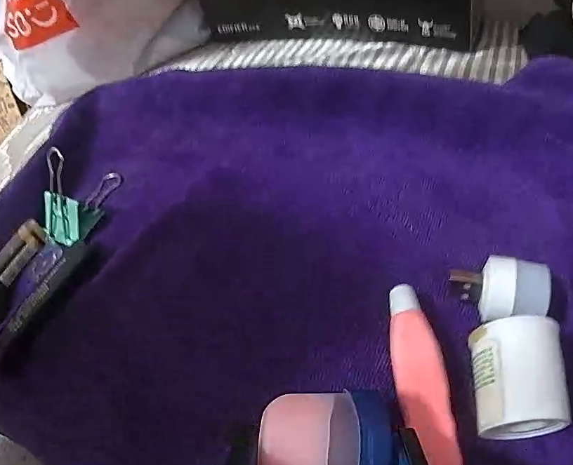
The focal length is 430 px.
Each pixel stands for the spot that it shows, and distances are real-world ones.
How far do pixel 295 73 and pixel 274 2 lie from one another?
0.127 m

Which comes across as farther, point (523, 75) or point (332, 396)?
point (523, 75)

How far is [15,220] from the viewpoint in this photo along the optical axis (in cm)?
23.1

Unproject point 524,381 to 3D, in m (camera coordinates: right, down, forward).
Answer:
(0.064, 0.038, 0.099)

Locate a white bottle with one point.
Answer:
(520, 380)

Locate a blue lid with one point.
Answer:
[371, 454]

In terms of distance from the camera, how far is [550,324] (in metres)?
0.107

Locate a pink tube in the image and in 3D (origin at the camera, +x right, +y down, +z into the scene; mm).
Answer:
(421,373), at (42, 43, 123)

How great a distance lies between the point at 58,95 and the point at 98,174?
7.03 inches

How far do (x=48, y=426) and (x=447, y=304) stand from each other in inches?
6.39

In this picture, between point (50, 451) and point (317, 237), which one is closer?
point (50, 451)

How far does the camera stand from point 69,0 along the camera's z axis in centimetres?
26.2

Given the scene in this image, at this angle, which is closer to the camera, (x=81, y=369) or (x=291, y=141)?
(x=81, y=369)

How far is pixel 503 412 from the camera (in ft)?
0.317

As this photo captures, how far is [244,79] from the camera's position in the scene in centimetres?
22.9

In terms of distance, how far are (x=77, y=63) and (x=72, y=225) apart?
18.8 centimetres

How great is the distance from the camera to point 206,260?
189 mm

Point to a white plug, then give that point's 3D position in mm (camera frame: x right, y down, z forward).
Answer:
(513, 285), at (71, 14, 122)

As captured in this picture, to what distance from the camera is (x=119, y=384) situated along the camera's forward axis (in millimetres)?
161

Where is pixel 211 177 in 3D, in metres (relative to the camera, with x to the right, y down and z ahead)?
(-0.040, -0.030, 0.225)

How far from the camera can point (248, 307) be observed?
168 millimetres
